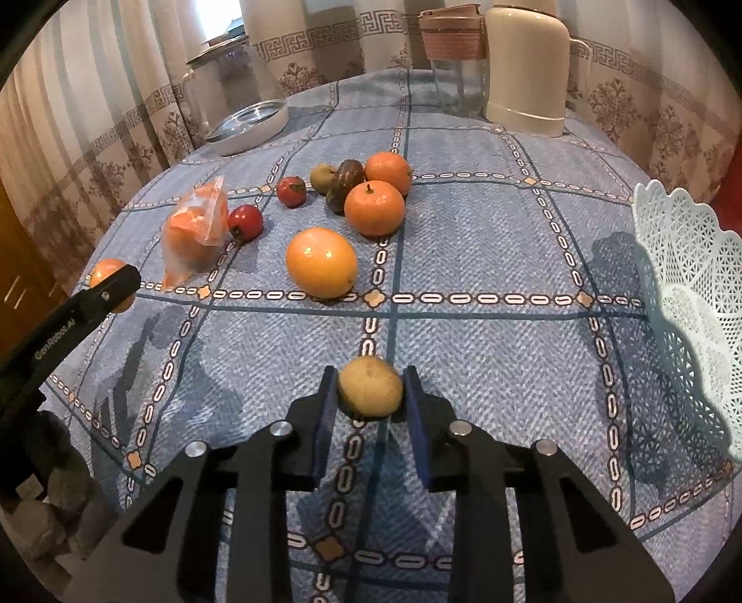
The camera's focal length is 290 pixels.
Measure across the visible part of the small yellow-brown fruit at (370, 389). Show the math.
True size: about 2.7 cm
Edges: (370, 355), (370, 418)
Size in the image = 418 - 355 = 63 px
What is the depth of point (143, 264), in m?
0.23
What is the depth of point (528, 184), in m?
0.20
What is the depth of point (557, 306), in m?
0.14
